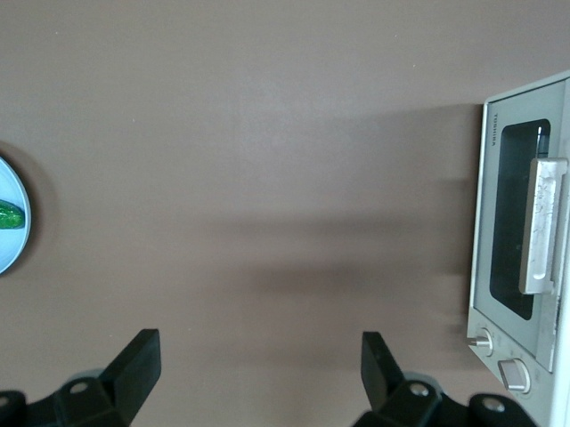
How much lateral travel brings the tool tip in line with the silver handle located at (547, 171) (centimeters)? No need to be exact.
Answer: About 25 cm to the right, I think.
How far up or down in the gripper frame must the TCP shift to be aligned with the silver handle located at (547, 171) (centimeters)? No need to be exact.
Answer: The gripper should go 7 cm up.
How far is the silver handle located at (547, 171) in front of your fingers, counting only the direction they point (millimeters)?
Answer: 174 mm ahead.
